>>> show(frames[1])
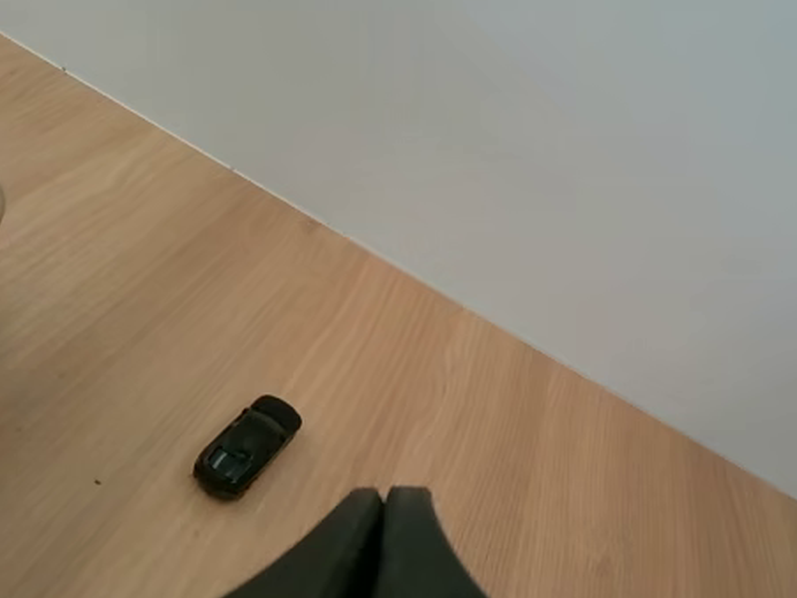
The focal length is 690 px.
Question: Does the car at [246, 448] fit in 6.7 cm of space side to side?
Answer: yes

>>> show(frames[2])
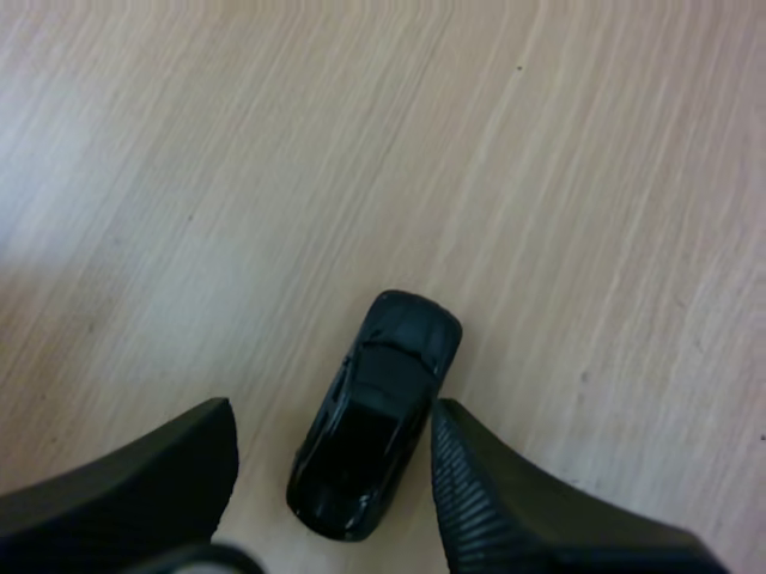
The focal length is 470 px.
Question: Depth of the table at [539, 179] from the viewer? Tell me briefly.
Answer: The z-distance from the camera to the table at [539, 179] is 14.8 cm.

